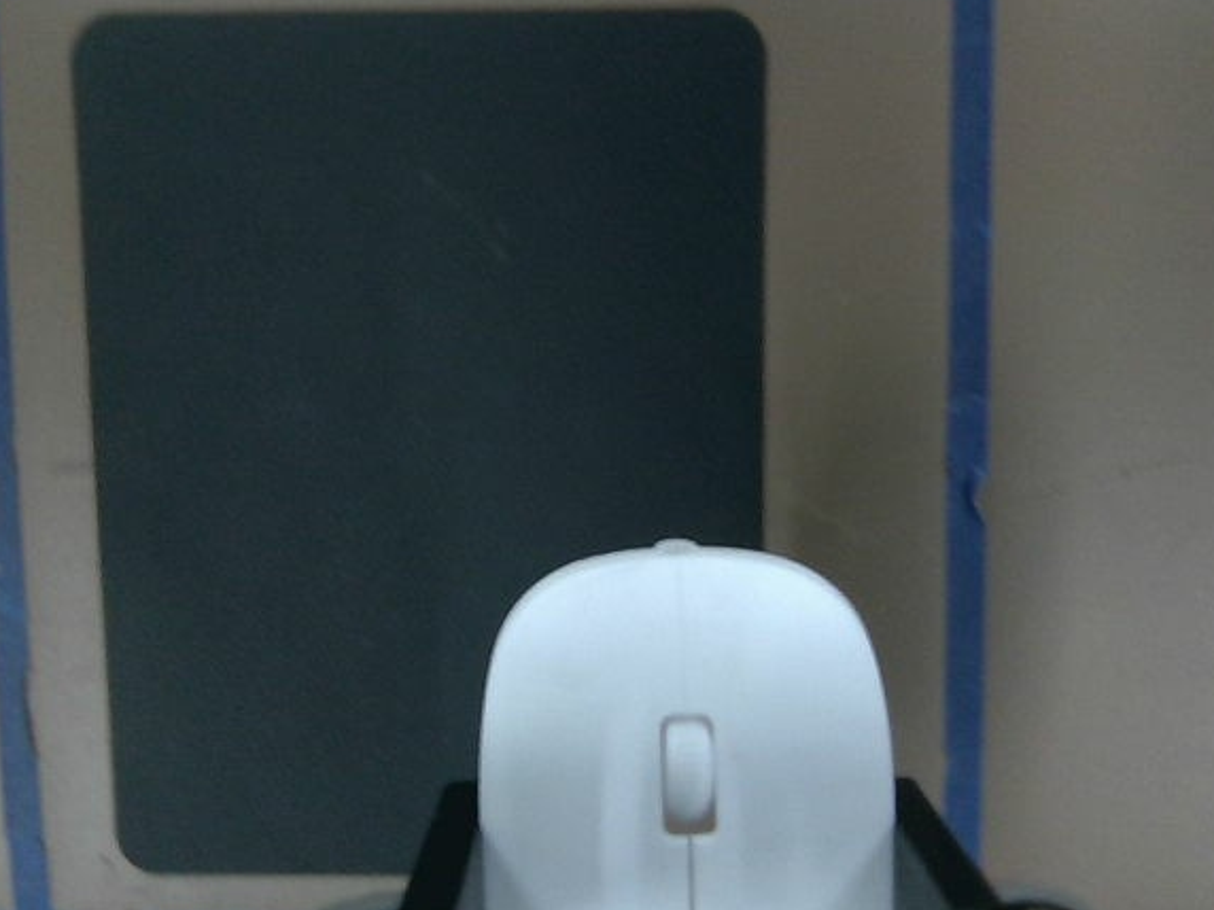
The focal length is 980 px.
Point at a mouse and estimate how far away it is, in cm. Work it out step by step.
Location: (688, 756)
Endpoints: (480, 762), (890, 762)
Apparent size = 890 - 480 = 410 px
True size ~ 5.7 cm
Depth = focal length * true size / apparent size = 980 * 5.7 / 410 = 13.6 cm
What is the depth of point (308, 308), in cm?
23.6
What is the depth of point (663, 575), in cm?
13.7
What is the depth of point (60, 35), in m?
0.233
